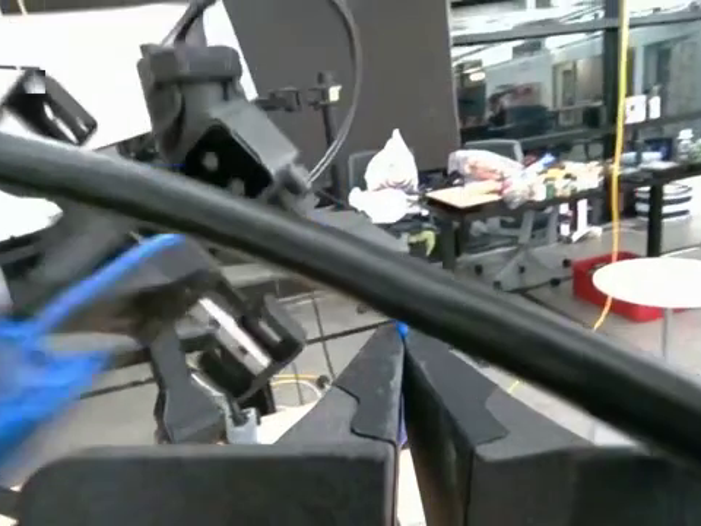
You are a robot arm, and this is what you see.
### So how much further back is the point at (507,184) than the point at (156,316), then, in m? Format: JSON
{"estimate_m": 2.06}

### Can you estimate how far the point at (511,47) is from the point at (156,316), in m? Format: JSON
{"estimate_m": 4.14}

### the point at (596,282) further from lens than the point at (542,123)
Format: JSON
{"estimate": false}

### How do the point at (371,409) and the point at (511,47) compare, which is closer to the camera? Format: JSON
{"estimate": "point at (371,409)"}

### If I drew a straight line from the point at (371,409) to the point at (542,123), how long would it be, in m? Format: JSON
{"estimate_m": 4.32}

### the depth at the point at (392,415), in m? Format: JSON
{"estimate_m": 0.07}

